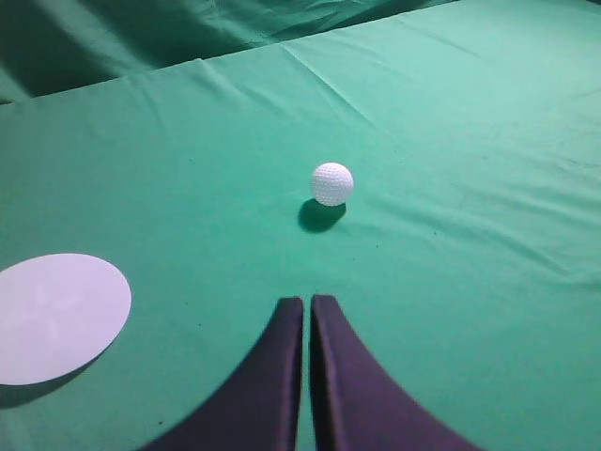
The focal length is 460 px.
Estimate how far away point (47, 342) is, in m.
0.330
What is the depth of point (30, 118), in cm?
59.9
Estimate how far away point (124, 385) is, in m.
0.311
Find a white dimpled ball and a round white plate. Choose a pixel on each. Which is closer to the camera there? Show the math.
White dimpled ball: pixel (332, 183), depth ≈ 41.0 cm
Round white plate: pixel (66, 303), depth ≈ 35.7 cm
Comparison: 35.7 < 41.0
Closer to the camera: round white plate
